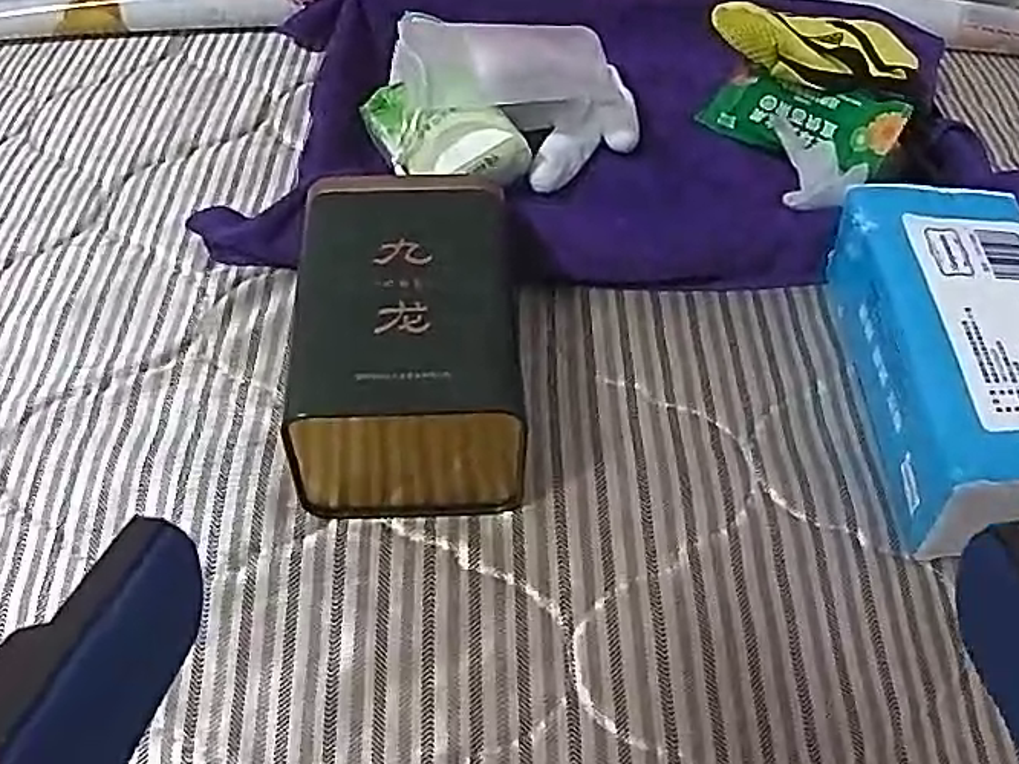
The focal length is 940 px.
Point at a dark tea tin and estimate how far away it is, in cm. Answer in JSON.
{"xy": [406, 366], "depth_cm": 30.3}
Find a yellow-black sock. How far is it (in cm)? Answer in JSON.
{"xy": [819, 45], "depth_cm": 45.1}
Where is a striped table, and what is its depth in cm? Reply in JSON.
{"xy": [597, 657], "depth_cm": 30.1}
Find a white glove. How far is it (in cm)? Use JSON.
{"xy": [589, 129], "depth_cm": 46.6}
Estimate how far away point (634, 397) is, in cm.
38.4
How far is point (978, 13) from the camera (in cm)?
59.9
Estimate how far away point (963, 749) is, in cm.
28.1
